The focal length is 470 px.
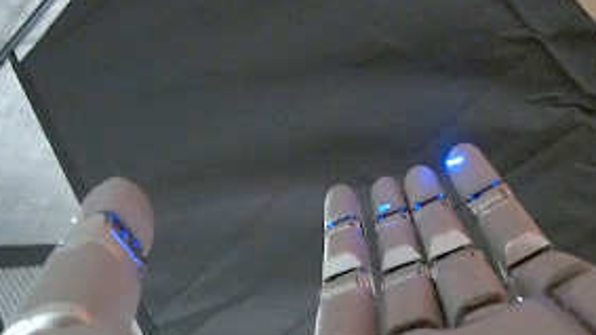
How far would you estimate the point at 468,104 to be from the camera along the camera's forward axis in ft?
1.970

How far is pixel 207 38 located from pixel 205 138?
0.149m

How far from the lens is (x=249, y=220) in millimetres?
741

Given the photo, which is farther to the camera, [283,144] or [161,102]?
[161,102]

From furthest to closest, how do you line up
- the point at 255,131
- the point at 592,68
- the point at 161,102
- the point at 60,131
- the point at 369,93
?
1. the point at 60,131
2. the point at 161,102
3. the point at 255,131
4. the point at 369,93
5. the point at 592,68

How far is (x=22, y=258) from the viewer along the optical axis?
5.339ft

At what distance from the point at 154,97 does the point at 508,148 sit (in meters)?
0.588

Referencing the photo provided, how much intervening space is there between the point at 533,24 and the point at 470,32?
7.6 cm

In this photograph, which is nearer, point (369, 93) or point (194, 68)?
point (369, 93)

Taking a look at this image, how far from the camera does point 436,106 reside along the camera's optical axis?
2.033ft

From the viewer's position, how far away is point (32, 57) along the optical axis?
1021 mm

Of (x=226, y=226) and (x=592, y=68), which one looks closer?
(x=592, y=68)

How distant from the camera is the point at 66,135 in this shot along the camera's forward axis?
3.142ft

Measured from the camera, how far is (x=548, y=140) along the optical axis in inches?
21.65

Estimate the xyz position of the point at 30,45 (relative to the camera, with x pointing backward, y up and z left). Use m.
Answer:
(-1.064, 0.226, 0.547)

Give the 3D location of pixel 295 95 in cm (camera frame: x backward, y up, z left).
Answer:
(-72.3, 9.6, -0.1)

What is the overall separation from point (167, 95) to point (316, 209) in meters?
0.336

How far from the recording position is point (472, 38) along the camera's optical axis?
0.606 m

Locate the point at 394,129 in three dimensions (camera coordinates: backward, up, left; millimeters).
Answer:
(-644, 46, -136)

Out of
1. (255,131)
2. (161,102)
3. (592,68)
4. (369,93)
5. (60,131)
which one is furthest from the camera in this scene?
(60,131)

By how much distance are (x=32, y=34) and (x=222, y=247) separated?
646 mm

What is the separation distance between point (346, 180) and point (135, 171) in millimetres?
401

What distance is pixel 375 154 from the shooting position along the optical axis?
653 mm
